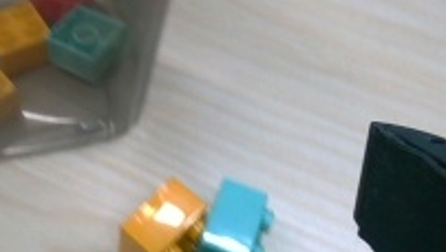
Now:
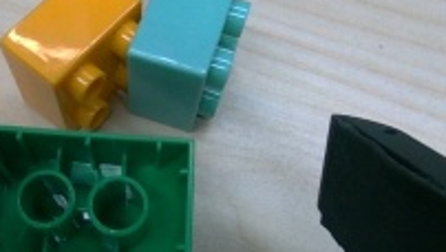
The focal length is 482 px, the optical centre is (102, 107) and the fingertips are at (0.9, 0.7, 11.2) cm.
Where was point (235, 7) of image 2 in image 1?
[265, 214]
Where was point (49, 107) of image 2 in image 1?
out of view
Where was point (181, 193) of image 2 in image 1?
out of view
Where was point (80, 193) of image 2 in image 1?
out of view
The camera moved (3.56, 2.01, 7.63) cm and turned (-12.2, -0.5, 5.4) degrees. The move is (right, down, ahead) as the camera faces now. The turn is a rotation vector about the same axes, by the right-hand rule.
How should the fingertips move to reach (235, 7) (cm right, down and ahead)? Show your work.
Same point in image 1: (265, 214)
Lens distortion: small
With the camera's turn undone = (265, 214) rotated by (12.2, 0.5, -5.4) degrees = (271, 94)
Shift in y = 94 - 7 = 87 px
Pixels from centre = 94 - 107 = -13 px
Depth = (focal length * move down - pixels from centre * move ahead) / shift = (482 * 2.01 - (-13) * 7.63) / 87 = (968.82 - (-99.19)) / 87 = 1068.01 / 87 = 12.3 cm
Right of the camera = (x - centre x) * depth / focal length = (235 - 102) * 12.3 / 482 = 3.4 cm
Down from the camera = (y - centre y) * depth / focal length = (7 - 107) * 12.3 / 482 = -2.6 cm
From the fingertips = (right, down, depth) - fingertips = (3.4, -2.6, 12.3) - (0.9, 0.7, 11.2) = (2.5, -3.3, 1.1) cm
Between the fingers? no
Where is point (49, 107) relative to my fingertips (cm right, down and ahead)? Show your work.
Same point in image 1: out of view, so can't triangulate
Estimated depth: about 12.6 cm
Right of the camera = (x - centre x) * depth / focal length = (49 - 102) * 12.6 / 482 = -1.4 cm
Down from the camera = (y - centre y) * depth / focal length = (107 - 107) * 12.6 / 482 = 0.0 cm
From the fingertips = (right, down, depth) - fingertips = (-1.4, 0.0, 12.6) - (0.9, 0.7, 11.2) = (-2.3, -0.7, 1.4) cm
Between the fingers? no
